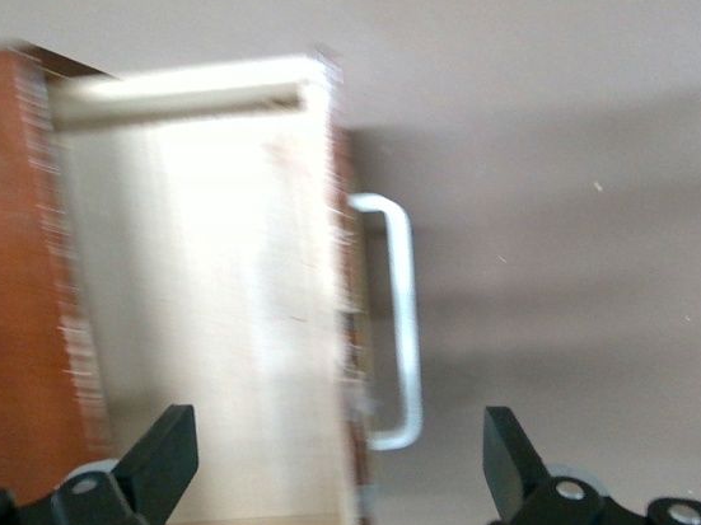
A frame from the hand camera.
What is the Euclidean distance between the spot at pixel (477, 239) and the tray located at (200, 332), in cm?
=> 25.6
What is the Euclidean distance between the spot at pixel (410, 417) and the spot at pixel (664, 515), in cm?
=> 39.9
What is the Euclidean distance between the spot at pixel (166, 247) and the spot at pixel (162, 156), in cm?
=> 5.7
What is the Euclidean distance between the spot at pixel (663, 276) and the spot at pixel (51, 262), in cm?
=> 47.8
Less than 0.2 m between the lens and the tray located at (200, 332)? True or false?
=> False.
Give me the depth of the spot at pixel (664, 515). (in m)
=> 0.095
